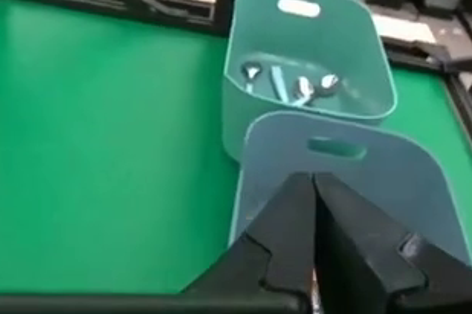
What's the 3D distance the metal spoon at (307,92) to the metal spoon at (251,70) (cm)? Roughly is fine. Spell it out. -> eight centimetres
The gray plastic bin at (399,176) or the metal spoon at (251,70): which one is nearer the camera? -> the gray plastic bin
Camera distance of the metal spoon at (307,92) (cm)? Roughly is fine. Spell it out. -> sixty-eight centimetres
